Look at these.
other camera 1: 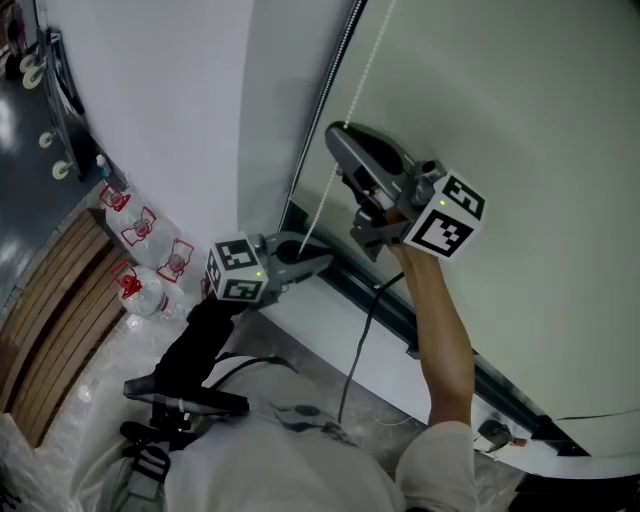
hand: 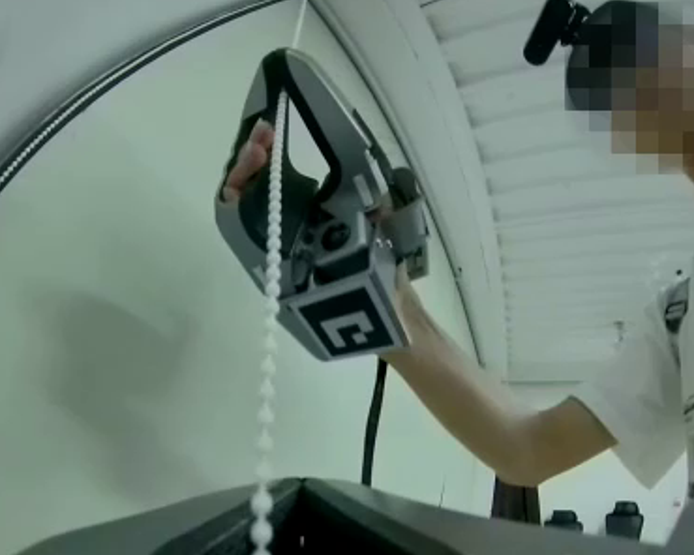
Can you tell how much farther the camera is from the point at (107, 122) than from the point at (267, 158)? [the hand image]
Approximately 2.2 inches.
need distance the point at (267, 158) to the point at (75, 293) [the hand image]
Straight line: 7.2 inches.
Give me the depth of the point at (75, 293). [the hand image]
Approximately 6.5 inches.
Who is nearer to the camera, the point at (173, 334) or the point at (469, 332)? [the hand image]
The point at (173, 334), I think.
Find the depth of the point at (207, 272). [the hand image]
Somewhere near 11.2 inches.
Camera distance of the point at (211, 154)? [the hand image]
Depth: 12.9 inches.
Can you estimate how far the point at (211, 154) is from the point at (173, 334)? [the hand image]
Estimated: 9.1 inches.
